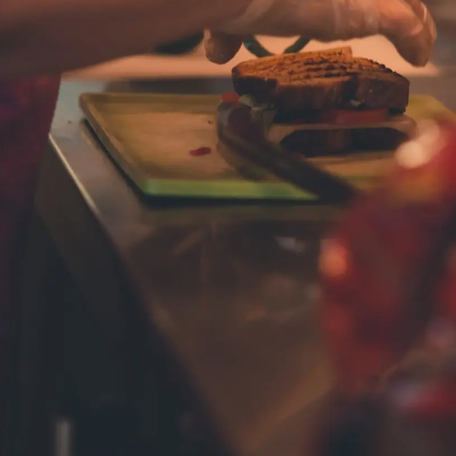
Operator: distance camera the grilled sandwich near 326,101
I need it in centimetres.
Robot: 144.8
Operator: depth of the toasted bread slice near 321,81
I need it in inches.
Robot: 57.1
